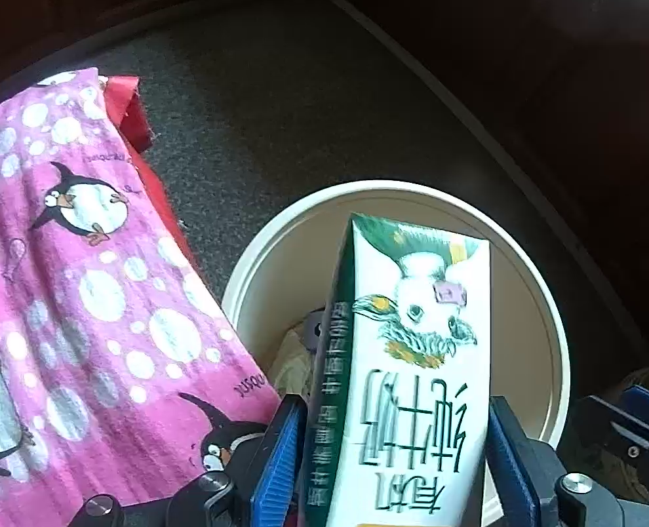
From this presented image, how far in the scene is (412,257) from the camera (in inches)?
4.58

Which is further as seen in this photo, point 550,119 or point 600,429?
point 550,119

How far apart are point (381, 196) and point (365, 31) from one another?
1.112m

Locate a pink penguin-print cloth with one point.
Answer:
[26, 301]

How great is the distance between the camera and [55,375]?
0.134m

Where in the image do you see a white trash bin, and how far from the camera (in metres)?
(554, 341), 0.288 metres

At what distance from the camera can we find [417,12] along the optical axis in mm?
954

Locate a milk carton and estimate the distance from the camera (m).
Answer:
(406,406), 0.096 m

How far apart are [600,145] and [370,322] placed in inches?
34.55

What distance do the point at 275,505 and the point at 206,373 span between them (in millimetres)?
80

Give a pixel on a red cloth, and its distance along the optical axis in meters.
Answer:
(134, 111), 0.300 meters

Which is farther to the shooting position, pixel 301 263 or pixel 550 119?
pixel 550 119

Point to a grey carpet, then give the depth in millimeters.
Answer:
(282, 98), 966 millimeters

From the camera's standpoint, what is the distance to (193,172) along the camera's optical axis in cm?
83.2

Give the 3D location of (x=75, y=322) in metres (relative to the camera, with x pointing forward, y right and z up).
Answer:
(0.144, -0.105, -0.021)

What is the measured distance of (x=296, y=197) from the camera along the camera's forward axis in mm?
842

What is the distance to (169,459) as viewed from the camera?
0.125 metres

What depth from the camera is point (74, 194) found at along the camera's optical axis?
169 millimetres

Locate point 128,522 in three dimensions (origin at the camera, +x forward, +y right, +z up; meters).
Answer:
(0.065, -0.044, -0.051)

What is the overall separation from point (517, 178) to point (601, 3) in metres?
0.522

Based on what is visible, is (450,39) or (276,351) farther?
(450,39)

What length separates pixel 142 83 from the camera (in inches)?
36.45
